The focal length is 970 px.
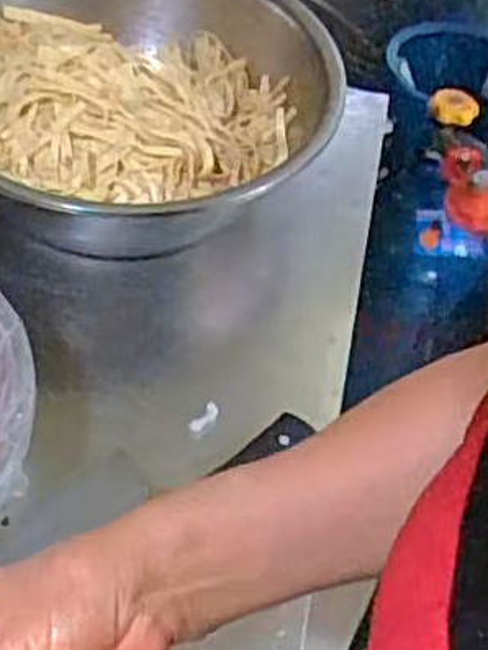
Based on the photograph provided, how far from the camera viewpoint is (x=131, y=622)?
374mm

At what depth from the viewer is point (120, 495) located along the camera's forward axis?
642 mm

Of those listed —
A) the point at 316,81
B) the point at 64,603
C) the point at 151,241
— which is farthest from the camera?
the point at 316,81

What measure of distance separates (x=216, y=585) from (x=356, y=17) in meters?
1.343

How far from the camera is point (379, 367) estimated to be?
130.5 cm

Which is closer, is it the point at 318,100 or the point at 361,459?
the point at 361,459

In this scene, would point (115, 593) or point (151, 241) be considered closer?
point (115, 593)

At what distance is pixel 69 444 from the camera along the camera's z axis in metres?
0.649

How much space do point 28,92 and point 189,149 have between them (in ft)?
0.441

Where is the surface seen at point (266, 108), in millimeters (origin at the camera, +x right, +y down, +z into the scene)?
(18, -189, 865)

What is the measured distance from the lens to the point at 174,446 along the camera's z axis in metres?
0.673

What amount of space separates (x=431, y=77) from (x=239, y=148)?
1.718ft

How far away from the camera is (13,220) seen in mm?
749

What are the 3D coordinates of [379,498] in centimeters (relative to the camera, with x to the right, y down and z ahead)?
(5.5, 7.2, 40.4)

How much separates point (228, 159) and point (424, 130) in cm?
50.8

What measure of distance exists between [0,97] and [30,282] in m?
0.152

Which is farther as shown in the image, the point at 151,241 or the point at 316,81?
the point at 316,81

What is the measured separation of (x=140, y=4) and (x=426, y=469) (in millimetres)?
644

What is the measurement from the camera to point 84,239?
0.757 metres

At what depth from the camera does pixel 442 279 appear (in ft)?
4.165

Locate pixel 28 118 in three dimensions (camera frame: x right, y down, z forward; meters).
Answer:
(-0.169, -0.161, 0.752)

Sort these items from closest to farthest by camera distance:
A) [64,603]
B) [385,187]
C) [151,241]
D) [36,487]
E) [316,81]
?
[64,603]
[36,487]
[151,241]
[316,81]
[385,187]

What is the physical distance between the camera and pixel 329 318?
775 millimetres
